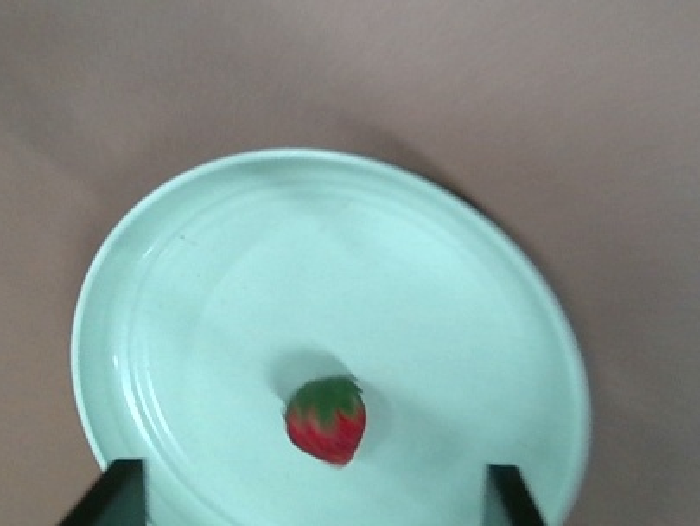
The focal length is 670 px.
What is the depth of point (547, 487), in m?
0.248
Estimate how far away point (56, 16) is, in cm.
25.0
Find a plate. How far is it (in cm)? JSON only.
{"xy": [273, 270], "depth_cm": 25.4}
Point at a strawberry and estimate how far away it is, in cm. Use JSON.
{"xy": [324, 414], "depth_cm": 25.0}
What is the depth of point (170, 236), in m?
0.250
